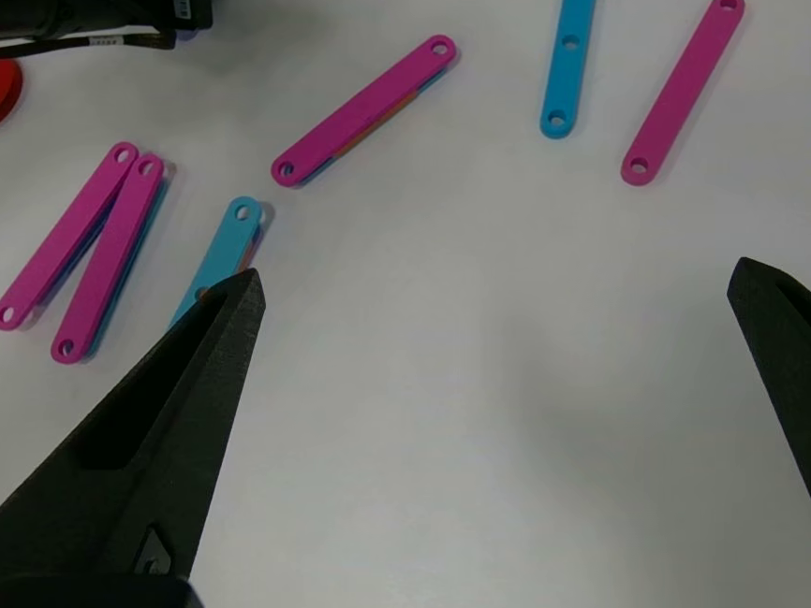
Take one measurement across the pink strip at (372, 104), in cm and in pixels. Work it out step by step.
Actual span ≈ 13.0 cm
Edges: (275, 180), (453, 42)
Span in the image = √((453 − 275)² + (180 − 42)²) = 225 px
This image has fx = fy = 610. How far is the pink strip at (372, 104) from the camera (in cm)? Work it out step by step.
Depth = focal length × actual span / span in the image = 610 × 13.0 / 225 = 35.2 cm
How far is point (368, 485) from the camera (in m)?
0.292
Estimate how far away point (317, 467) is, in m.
0.299
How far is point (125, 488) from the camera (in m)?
0.074
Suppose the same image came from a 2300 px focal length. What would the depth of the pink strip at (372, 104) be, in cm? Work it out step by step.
Depth = focal length × actual span / span in the image = 2300 × 13.0 / 225 = 132.9 cm
